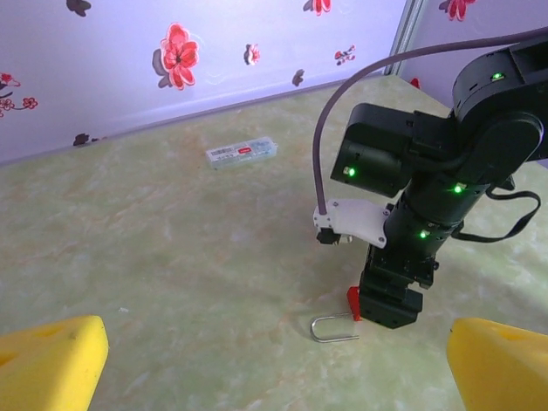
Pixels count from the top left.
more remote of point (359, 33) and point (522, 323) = point (359, 33)
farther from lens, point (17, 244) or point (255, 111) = point (255, 111)
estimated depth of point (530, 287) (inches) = 18.8
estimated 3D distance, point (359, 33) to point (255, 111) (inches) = 13.2
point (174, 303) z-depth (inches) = 16.5
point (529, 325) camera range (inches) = 17.2
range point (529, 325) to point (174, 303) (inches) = 17.8
